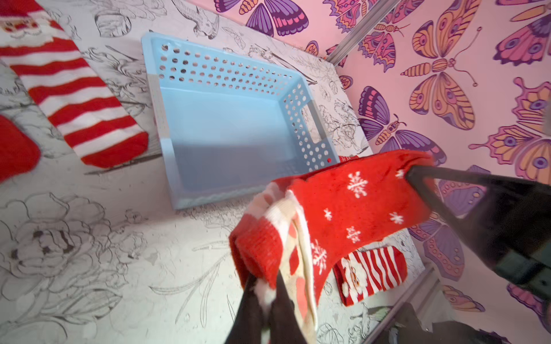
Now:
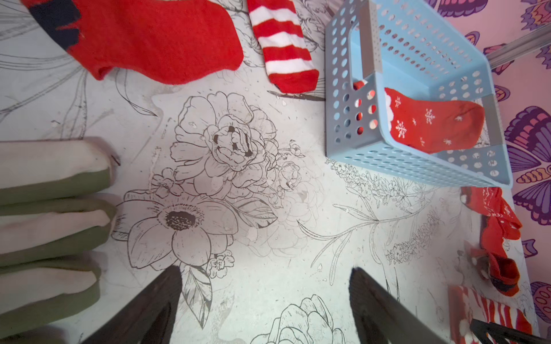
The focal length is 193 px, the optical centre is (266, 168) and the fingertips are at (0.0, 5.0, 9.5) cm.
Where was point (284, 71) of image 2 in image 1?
[99, 149]
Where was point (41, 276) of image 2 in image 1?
out of view
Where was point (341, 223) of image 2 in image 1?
[205, 262]
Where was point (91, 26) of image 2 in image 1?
out of view
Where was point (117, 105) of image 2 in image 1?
out of view
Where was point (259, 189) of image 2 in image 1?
[91, 279]
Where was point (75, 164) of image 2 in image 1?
out of view
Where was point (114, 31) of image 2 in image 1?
out of view
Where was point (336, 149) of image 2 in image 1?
[176, 201]
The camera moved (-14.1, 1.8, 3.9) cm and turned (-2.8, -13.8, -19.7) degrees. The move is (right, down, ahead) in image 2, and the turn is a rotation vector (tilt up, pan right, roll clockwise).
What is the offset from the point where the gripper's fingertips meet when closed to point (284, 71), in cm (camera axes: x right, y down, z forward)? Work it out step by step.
Same point in image 1: (99, 149)
Lens distortion: small
Corrected for the turn = (99, 149) rotated by (2.8, 13.8, 19.7) degrees = (180, 102)
Parallax in x = 180 - 284 = -104 px
Pixels from centre = 180 - 266 = -86 px
Depth = (focal length * move right - pixels from centre * move ahead) / parallax = (193 * (-14.1) - (-86) * 3.9) / (-104) = (-2721.3 - (-335.4)) / (-104) = -2385.9 / (-104) = 22.9 cm
Right of the camera ~ 2.2 cm
Down from the camera ~ -10.7 cm
Offset = (right, down, depth) - fingertips = (2.2, -10.7, 22.9) - (0.0, 5.0, 9.5) = (2.2, -15.7, 13.4) cm
Between the fingers? no
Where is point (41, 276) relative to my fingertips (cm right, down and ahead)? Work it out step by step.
Same point in image 1: out of view, so can't triangulate
Depth ~ 11.4 cm
Right of the camera ~ -13.3 cm
Down from the camera ~ 6.0 cm
Offset = (right, down, depth) - fingertips = (-13.3, 6.0, 11.4) - (0.0, 5.0, 9.5) = (-13.3, 1.0, 1.9) cm
Between the fingers? no
